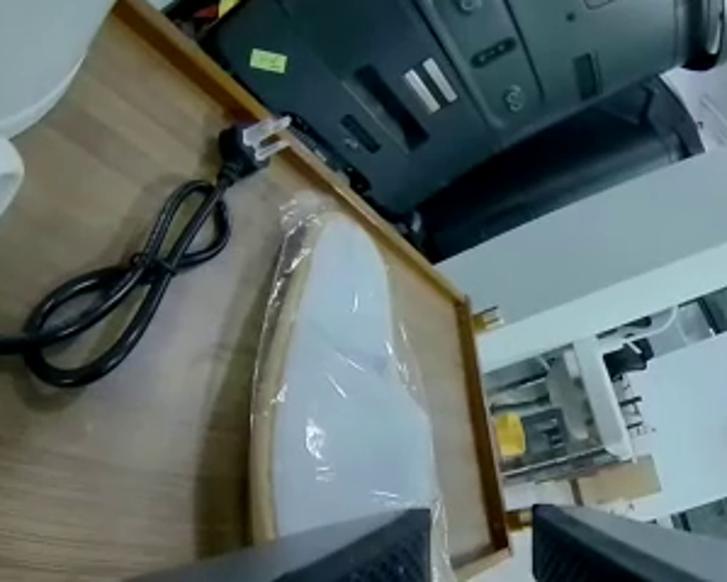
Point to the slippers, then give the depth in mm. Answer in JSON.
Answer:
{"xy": [353, 398], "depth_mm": 193}

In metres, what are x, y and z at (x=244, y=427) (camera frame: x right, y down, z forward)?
(-0.061, 0.065, 0.181)

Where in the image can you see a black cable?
(130,278)

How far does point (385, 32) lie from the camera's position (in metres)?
0.584

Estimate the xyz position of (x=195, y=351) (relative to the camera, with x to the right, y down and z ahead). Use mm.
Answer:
(-81, 27, 179)

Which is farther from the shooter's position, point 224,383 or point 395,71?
point 395,71

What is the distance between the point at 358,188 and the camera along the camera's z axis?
0.886 m

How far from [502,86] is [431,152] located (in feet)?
0.680

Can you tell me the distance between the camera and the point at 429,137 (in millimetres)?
764

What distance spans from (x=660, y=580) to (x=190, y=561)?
16.7 centimetres

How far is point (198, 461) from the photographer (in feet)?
0.512

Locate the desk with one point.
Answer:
[79,188]

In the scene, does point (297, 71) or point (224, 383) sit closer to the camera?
point (224, 383)

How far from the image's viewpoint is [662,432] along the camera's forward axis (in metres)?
2.953

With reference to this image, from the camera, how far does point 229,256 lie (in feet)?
0.710

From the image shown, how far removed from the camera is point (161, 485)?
0.140m

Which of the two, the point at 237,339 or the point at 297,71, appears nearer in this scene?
the point at 237,339

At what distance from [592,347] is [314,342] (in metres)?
0.819

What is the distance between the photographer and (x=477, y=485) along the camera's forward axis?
30.9 cm

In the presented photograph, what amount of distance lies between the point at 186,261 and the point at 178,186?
47 mm
